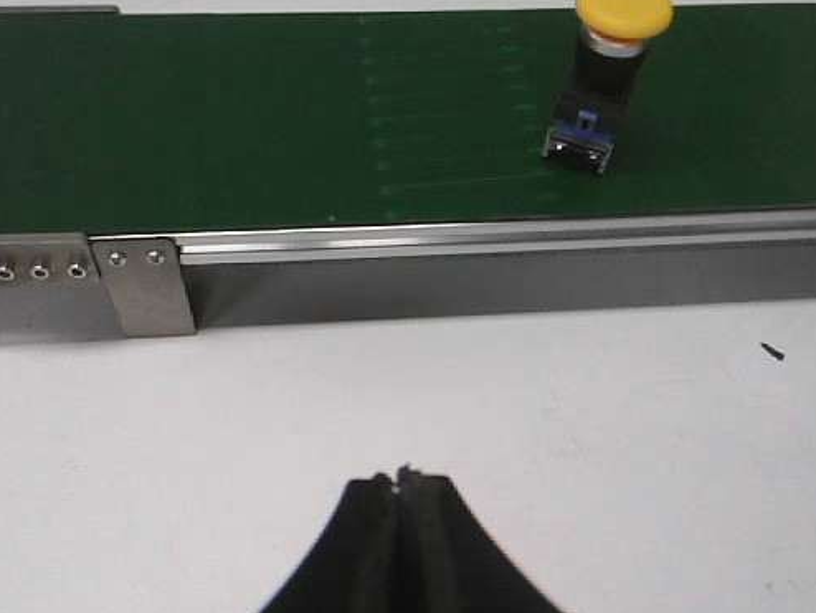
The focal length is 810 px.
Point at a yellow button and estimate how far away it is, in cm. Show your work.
Pixel: (643, 10)
Endpoints: (578, 13), (671, 13)
Size in pixels = 671 - 578 = 93 px
Physical size ≈ 3.6 cm
Depth = focal length × physical size / size in pixels = 810 × 3.6 / 93 = 31.4 cm
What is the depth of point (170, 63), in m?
0.397
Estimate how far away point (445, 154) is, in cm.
37.1
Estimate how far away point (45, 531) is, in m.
0.335
